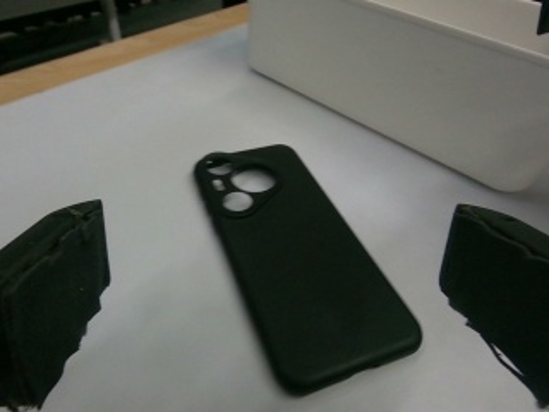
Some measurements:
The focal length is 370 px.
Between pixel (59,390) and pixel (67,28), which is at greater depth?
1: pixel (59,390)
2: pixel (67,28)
2: pixel (67,28)
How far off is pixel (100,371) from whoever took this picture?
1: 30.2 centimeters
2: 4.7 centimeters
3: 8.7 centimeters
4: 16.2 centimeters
4: 16.2 centimeters
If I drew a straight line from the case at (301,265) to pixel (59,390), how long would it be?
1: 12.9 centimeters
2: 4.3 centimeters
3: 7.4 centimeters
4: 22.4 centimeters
1: 12.9 centimeters
